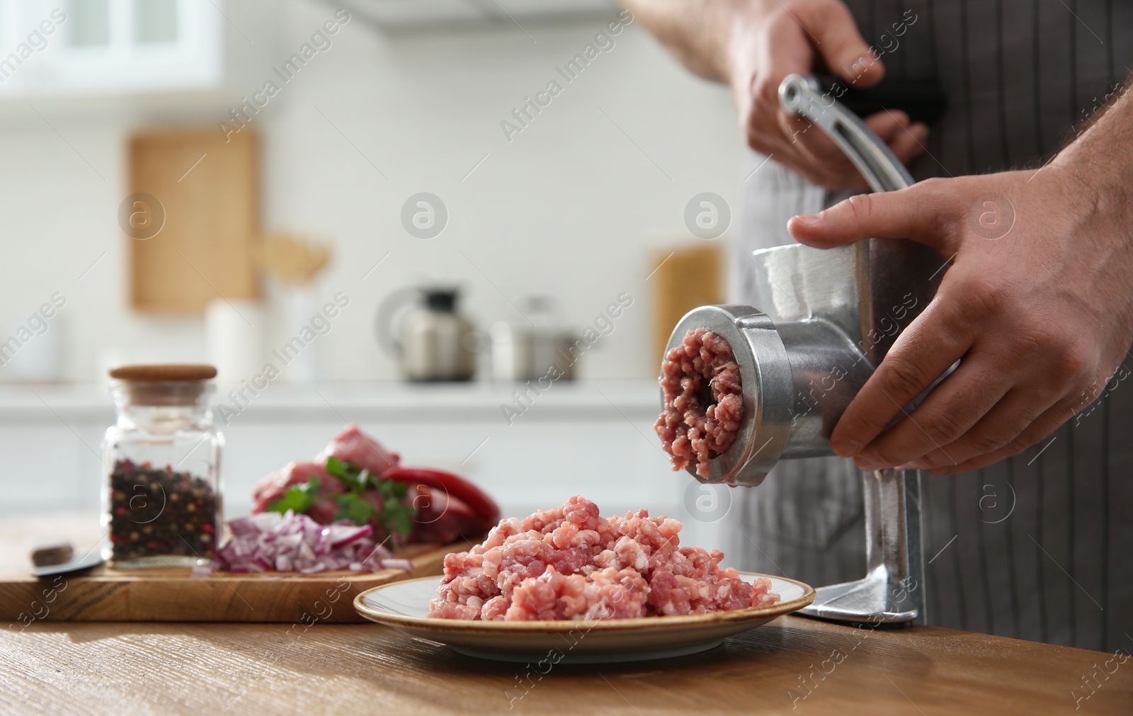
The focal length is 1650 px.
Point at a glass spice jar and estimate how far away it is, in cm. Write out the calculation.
Location: (161, 469)
Edges: (158, 564), (166, 365)
Span in pixels = √((166 - 158)² + (564 - 365)²) = 199 px
Actual span ≈ 11.7 cm
Distance = focal length × actual span / span in pixels = 1650 × 11.7 / 199 = 97.0 cm
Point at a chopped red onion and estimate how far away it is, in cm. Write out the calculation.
Location: (300, 546)
Edges: (217, 551), (411, 564)
Span in pixels = √((411 - 217)² + (564 - 551)²) = 194 px
Actual span ≈ 10.9 cm
Distance = focal length × actual span / span in pixels = 1650 × 10.9 / 194 = 92.7 cm
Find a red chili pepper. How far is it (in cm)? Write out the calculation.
Location: (451, 489)
Edges: (390, 468), (498, 511)
Span in pixels = √((498 - 390)² + (511 - 468)²) = 116 px
Actual span ≈ 7.4 cm
Distance = focal length × actual span / span in pixels = 1650 × 7.4 / 116 = 105.3 cm
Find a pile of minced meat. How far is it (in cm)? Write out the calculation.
Location: (589, 571)
Edges: (447, 571), (770, 581)
Span in pixels = √((770 - 447)² + (581 - 571)²) = 323 px
Actual span ≈ 14.7 cm
Distance = focal length × actual span / span in pixels = 1650 × 14.7 / 323 = 75.1 cm
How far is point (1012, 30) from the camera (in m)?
0.973
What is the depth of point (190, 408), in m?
1.003
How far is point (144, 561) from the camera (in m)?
0.940
